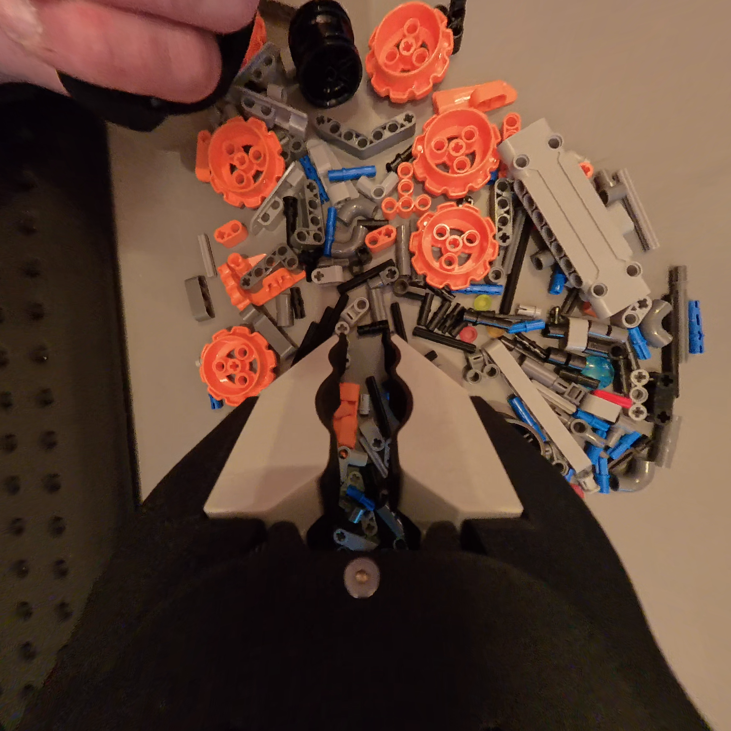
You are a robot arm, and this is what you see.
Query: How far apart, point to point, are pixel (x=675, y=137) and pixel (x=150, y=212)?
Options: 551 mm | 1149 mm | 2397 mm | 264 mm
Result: 264 mm
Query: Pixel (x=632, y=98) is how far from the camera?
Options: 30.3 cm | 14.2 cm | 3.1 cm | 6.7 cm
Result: 14.2 cm
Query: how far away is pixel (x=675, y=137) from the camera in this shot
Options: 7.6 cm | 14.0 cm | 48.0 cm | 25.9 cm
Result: 14.0 cm
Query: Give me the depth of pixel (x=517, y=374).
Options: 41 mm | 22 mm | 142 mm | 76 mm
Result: 142 mm
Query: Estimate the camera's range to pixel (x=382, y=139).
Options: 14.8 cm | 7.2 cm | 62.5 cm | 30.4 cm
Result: 14.8 cm
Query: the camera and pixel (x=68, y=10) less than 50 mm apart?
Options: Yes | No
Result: No
